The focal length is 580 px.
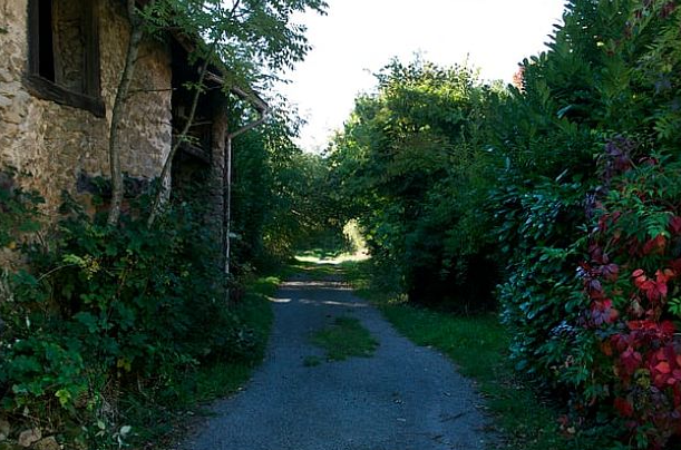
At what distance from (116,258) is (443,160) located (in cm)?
1040

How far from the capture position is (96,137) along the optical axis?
6.37 metres

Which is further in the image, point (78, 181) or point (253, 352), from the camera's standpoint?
point (253, 352)

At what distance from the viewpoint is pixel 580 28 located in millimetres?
5702

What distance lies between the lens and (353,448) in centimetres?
490

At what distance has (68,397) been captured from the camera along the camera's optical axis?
4247mm

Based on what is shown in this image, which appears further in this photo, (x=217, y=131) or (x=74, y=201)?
(x=217, y=131)

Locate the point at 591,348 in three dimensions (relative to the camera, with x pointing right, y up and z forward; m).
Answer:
(1.63, -0.80, 3.77)

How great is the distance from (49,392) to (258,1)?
4335 mm

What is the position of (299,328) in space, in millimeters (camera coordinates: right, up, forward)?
(-823, -2063, 11618)

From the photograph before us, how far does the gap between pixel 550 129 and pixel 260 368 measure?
4.87m

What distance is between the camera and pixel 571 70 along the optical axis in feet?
17.7

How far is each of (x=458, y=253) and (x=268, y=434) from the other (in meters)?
8.12

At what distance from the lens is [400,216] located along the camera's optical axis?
55.3ft

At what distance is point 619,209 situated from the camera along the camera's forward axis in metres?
3.68

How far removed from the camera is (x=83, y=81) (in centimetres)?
647

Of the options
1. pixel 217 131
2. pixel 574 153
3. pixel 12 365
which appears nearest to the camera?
pixel 12 365

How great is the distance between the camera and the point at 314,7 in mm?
6685

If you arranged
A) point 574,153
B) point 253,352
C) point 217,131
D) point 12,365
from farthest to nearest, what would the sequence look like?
point 217,131
point 253,352
point 574,153
point 12,365

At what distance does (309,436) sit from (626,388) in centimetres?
278

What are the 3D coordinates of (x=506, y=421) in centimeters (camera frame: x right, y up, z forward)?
(157, -186, 546)

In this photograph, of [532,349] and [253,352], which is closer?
[532,349]

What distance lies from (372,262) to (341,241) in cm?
1692
